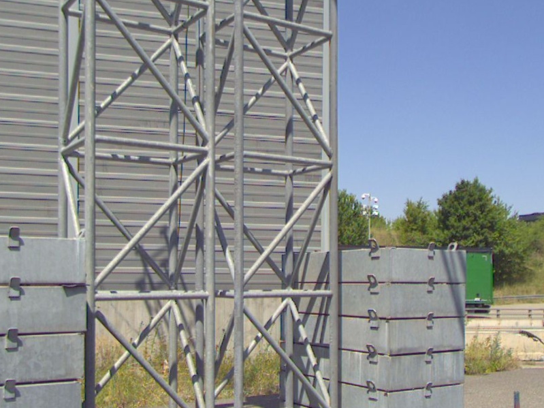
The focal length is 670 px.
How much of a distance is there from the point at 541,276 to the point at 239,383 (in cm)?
6366

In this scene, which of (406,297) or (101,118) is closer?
(406,297)

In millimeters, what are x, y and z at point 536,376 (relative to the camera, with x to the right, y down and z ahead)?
(3791, 2389, 9734)

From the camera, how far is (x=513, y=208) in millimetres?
65860

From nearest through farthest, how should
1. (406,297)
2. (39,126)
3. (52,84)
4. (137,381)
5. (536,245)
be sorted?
(52,84) → (406,297) → (137,381) → (39,126) → (536,245)

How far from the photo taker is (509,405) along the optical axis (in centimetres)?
759

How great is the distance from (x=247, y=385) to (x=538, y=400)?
3465 mm

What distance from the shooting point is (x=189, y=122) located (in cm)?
432

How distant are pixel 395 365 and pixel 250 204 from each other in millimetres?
5978

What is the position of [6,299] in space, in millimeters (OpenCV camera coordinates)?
(-1311, 450, 3207)

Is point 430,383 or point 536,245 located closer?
point 430,383

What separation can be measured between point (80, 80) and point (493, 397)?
20.2ft

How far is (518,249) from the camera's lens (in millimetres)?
64564

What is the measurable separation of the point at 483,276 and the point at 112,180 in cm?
3462

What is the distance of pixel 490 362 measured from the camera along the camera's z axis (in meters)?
10.9

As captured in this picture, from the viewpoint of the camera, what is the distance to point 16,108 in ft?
30.8

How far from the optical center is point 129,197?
9810 mm

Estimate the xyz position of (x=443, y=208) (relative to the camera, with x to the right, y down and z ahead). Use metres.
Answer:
(16.07, 0.46, 64.60)

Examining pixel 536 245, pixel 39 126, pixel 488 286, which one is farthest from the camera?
pixel 536 245

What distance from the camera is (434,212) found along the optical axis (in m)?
67.8

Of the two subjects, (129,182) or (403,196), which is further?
(403,196)

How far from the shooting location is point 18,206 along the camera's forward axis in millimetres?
9258

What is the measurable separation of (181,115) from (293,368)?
2.24 metres
